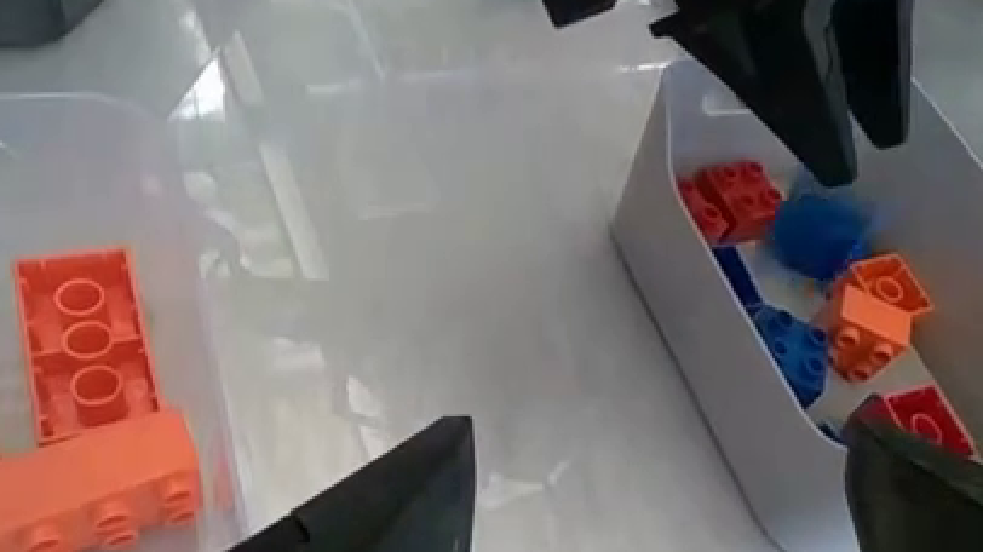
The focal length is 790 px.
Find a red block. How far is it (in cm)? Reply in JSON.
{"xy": [734, 185], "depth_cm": 36.6}
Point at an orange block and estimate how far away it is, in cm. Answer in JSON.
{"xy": [3, 521], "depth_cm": 18.6}
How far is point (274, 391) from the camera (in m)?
0.269
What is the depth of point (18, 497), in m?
0.189
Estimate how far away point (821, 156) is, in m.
0.249
